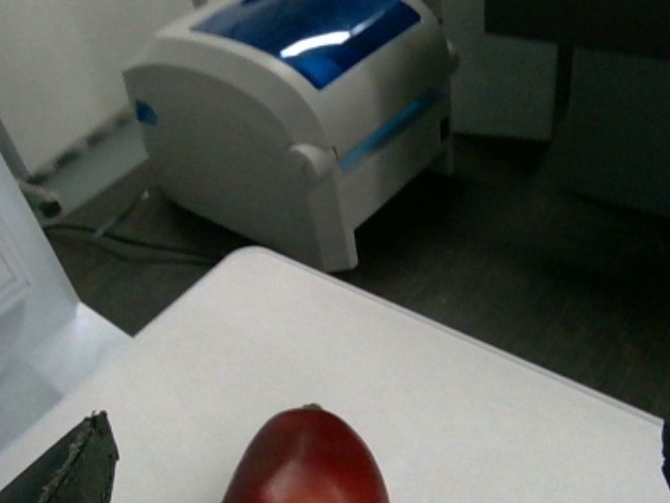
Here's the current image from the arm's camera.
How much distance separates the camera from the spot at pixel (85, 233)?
about 24.4 inches
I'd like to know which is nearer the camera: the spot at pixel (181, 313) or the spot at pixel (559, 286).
the spot at pixel (181, 313)
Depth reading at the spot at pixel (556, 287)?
about 19.5 inches
